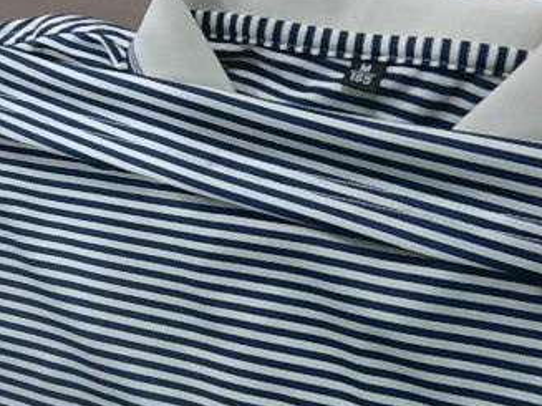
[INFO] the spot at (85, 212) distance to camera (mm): 311
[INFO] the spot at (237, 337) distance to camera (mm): 287
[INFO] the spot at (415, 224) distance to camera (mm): 256
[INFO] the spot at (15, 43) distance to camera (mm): 328
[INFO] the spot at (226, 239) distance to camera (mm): 290
